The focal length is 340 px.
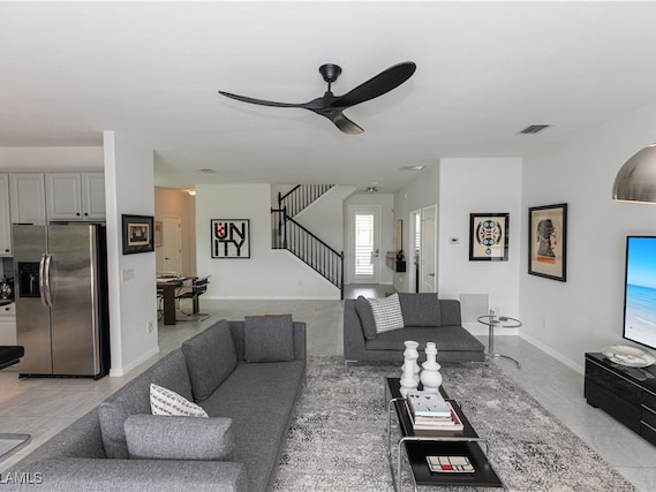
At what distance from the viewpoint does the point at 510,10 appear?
69.0 inches

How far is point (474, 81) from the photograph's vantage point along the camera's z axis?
2554 mm

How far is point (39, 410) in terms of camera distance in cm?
322

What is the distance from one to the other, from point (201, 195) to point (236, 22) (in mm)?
6945

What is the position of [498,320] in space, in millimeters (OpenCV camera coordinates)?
(2097, 922, 4214)

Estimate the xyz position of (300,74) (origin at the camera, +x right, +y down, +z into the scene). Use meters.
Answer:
(-0.20, -1.21, 2.43)

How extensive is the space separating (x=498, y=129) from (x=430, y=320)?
2.39 meters

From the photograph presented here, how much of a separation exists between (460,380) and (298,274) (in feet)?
17.2

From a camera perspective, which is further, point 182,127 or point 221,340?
point 182,127

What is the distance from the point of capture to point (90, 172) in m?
4.29

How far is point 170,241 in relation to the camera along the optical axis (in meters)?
9.16

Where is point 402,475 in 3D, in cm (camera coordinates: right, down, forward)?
(50, 152, 228)

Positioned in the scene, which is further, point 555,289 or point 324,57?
point 555,289

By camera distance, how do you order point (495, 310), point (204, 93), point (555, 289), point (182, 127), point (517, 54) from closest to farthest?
point (517, 54) → point (204, 93) → point (182, 127) → point (555, 289) → point (495, 310)

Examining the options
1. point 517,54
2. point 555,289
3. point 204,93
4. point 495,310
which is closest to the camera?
point 517,54

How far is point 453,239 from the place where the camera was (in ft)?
17.4

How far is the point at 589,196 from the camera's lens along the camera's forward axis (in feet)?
12.4

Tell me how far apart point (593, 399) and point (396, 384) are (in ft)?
6.03

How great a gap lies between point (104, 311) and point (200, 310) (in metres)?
3.45

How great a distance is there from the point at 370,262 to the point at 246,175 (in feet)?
17.1

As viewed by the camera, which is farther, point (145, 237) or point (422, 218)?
point (422, 218)

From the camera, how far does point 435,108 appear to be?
312 centimetres

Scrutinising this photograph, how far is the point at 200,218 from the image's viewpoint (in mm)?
8341
